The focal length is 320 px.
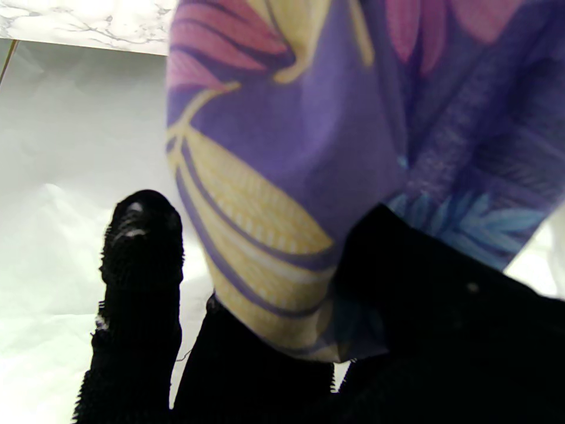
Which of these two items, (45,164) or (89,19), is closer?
(89,19)

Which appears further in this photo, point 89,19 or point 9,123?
point 9,123

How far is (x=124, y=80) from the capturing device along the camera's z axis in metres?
0.540

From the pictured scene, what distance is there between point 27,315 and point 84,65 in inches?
16.28

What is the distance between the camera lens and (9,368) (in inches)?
19.99

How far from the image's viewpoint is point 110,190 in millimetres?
538

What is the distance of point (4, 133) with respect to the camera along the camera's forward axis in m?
0.447

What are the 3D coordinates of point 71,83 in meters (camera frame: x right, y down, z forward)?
(-0.330, -0.200, 0.494)

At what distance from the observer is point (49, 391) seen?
1.845 feet

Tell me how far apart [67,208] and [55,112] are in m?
0.147

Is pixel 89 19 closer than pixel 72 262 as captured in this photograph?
Yes

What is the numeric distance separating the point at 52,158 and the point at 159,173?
0.167 metres

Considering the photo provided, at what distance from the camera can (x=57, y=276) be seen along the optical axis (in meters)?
0.519

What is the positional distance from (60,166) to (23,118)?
0.269ft

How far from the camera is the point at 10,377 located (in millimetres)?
513

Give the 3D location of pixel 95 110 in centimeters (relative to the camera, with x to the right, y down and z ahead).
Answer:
(-30.5, -16.5, 51.5)

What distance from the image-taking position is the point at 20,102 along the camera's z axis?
1.502 feet

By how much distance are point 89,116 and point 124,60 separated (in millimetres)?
115

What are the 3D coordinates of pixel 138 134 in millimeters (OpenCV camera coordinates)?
(-255, -136, 561)

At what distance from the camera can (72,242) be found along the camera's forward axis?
51.9 cm

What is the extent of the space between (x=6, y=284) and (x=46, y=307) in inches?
2.96
